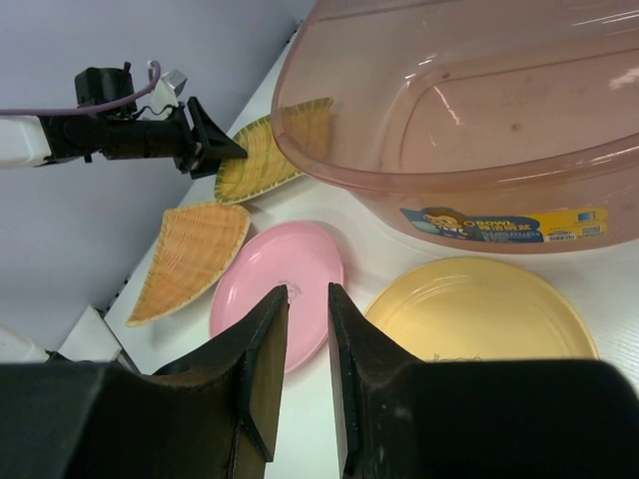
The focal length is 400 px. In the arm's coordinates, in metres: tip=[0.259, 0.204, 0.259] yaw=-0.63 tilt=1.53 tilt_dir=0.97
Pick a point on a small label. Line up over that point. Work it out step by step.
Small label: at (569, 225)
Where the gripper would land: (477, 417)
Offset right in the picture ≈ 0.106 m
Offset up in the picture ≈ 0.096 m
Picture right, in the arm's axes = (cos(yaw), sin(yaw)) = (cos(-0.63), sin(-0.63)) = (0.808, -0.589)
Picture up, in the arm's axes = (-sin(yaw), cos(yaw)) = (0.589, 0.808)
Move = offset right · picture right + offset up · picture up = 0.106 · (0.808, -0.589) + 0.096 · (0.589, 0.808) = (0.142, 0.015) m
Target = tip + move = (0.259, 0.204) + (0.142, 0.015) = (0.401, 0.219) m
Length of the move = √(0.142² + 0.015²) = 0.143 m
Lined up before moving (within 0.02 m)? 0.143 ≥ 0.02, so no
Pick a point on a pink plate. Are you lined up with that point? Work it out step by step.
Pink plate: at (296, 254)
Where the gripper would land: (477, 417)
Offset right in the picture ≈ -0.172 m
Offset up in the picture ≈ 0.212 m
Picture right, in the arm's axes = (cos(yaw), sin(yaw)) = (cos(-0.63), sin(-0.63)) = (0.808, -0.589)
Picture up, in the arm's axes = (-sin(yaw), cos(yaw)) = (0.589, 0.808)
Move = offset right · picture right + offset up · picture up = -0.172 · (0.808, -0.589) + 0.212 · (0.589, 0.808) = (-0.014, 0.273) m
Target = tip + move = (0.259, 0.204) + (-0.014, 0.273) = (0.245, 0.477) m
Length of the move = √((-0.014)² + 0.273²) = 0.273 m
Lined up (within 0.02 m)? 0.273 ≥ 0.02, so no
